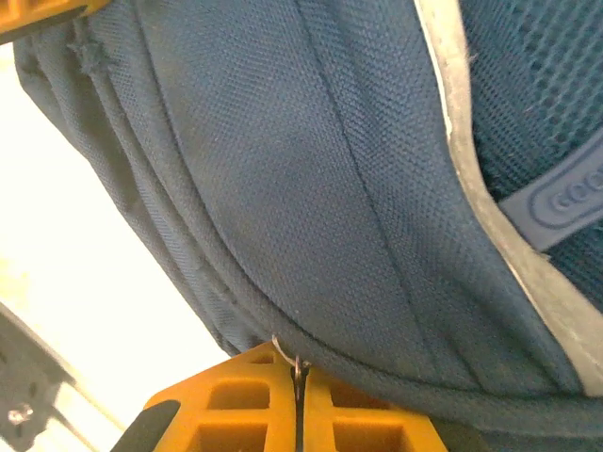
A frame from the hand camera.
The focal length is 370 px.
Operator: The surface at (209,415) to the surface at (47,192), how far?
Robot: About 23 centimeters.
Operator: For this image, determine the depth of the surface at (46,431).
Robot: About 25 centimeters.
Operator: Depth to the surface at (59,330), please.
Robot: About 24 centimeters.
Operator: Can you see whether the surface at (47,192) or the surface at (209,415) is farther from the camera?
Robot: The surface at (47,192).
Operator: i need the depth for the surface at (118,266)
Robot: About 21 centimeters.
Operator: distance the surface at (78,298) and the surface at (118,266)
Robot: About 4 centimeters.
Operator: Distance between the surface at (38,262) and the surface at (46,431) please
Robot: About 12 centimeters.
